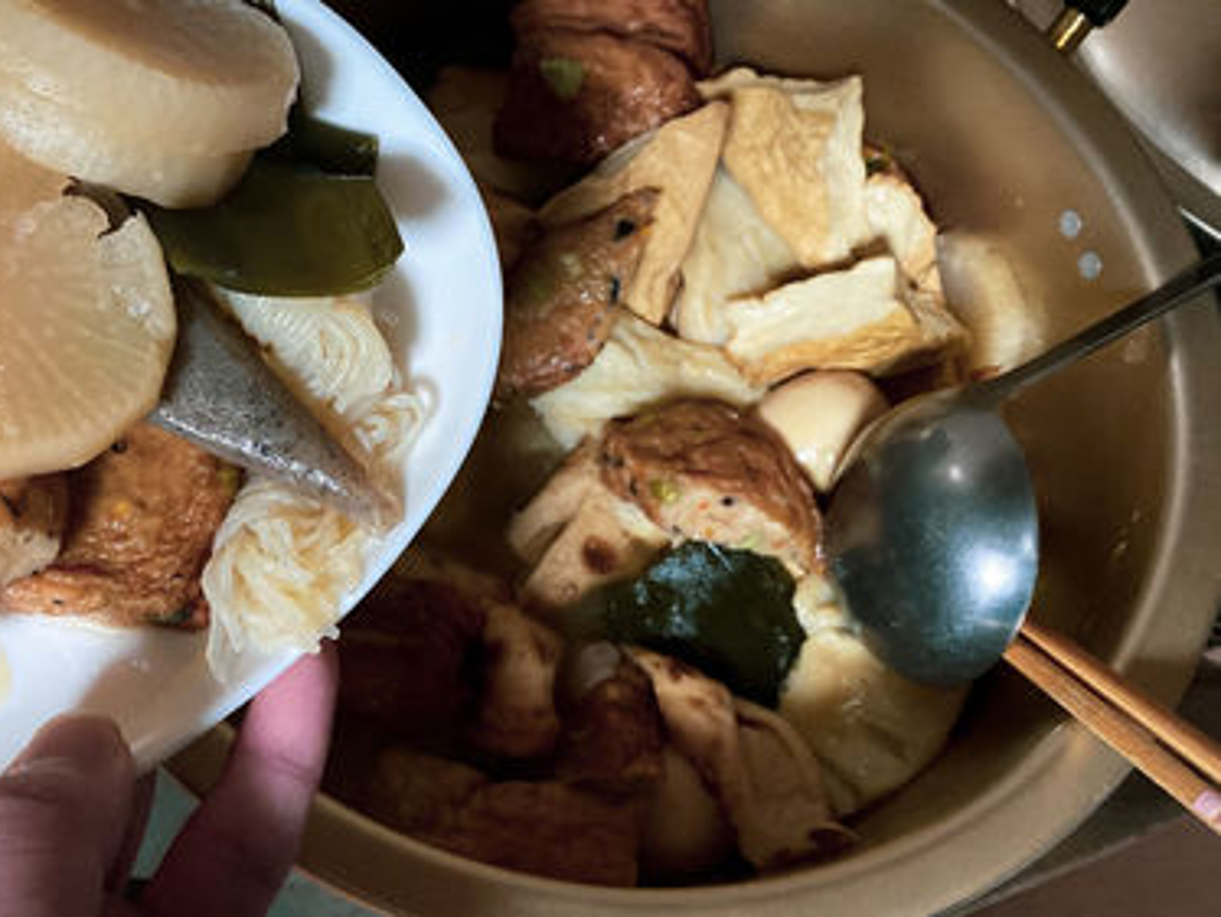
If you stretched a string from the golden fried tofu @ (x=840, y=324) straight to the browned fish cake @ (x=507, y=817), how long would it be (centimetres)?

15.7 centimetres

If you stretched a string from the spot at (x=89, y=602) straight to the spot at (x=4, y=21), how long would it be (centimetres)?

11.7 centimetres

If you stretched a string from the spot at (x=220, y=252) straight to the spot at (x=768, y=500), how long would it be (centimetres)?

16.0 centimetres

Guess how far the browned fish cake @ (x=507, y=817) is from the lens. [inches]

14.2 inches

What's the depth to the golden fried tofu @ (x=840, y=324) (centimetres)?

40.8 centimetres

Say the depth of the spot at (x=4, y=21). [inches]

10.8 inches

